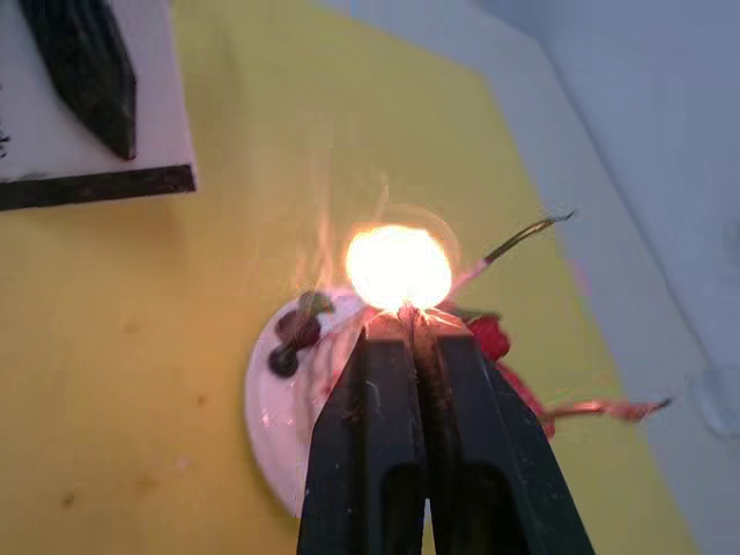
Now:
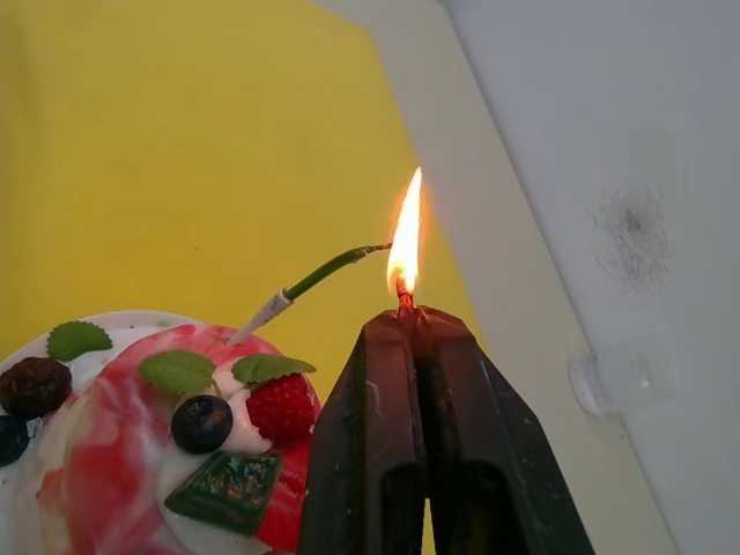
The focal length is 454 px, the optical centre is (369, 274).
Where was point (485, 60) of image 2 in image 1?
[584, 92]
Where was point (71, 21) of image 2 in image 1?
[283, 83]
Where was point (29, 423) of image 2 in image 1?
[299, 352]
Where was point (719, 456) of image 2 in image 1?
out of view
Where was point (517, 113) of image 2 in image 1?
[619, 139]
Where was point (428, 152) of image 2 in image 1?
[538, 176]
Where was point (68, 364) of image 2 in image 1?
[318, 316]
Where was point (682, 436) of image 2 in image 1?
out of view
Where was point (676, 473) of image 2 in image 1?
out of view
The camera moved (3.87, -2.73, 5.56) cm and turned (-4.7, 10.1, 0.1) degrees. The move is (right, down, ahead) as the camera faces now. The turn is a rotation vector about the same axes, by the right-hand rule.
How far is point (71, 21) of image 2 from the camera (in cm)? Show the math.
In image 1: (283, 83)
Lens distortion: small
Without the rotation = (283, 83) rotated by (4.7, -10.1, -0.1) degrees = (190, 26)
Shift in x = 190 - 71 = 119 px
Pixels from centre = 190 - 369 = -179 px
Depth = (focal length × move right - pixels from centre × move ahead) / shift = (454 × 3.87 - (-179) × 5.56) / 119 = (1756.98 - (-995.24)) / 119 = 2752.22 / 119 = 23.1 cm
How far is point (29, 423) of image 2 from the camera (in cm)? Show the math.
In image 1: (299, 352)
Lens distortion: small
Without the rotation = (299, 352) rotated by (4.7, -10.1, -0.1) degrees = (215, 317)
Shift in x = 215 - 29 = 186 px
Pixels from centre = 215 - 369 = -154 px
Depth = (focal length × move right - pixels from centre × move ahead) / shift = (454 × 3.87 - (-154) × 5.56) / 186 = (1756.98 - (-856.24)) / 186 = 2613.22 / 186 = 14.0 cm
